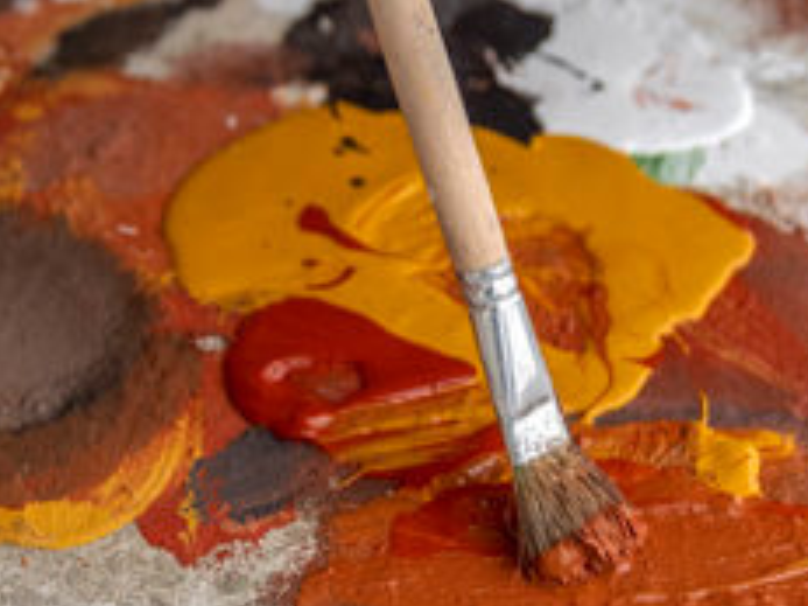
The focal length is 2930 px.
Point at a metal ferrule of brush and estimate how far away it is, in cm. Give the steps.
Position in the image: (515, 366)
Endpoints: (487, 267), (540, 457)
Size in the image = sqrt((540 - 487)^2 + (457 - 267)^2) = 197 px
Physical size: about 3.9 cm
Depth = focal length * physical size / size in the image = 2930 * 3.9 / 197 = 58.0 cm
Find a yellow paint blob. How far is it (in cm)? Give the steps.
Position in the image: (404, 274)
Endpoints: (173, 197), (718, 288)
Size in the image = sqrt((718 - 173)^2 + (288 - 197)^2) = 553 px
Physical size: about 12.1 cm
Depth = focal length * physical size / size in the image = 2930 * 12.1 / 553 = 64.1 cm
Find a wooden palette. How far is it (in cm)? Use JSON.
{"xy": [253, 274], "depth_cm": 64.0}
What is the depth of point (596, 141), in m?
0.669
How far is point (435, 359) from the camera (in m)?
0.614
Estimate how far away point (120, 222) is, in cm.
65.9
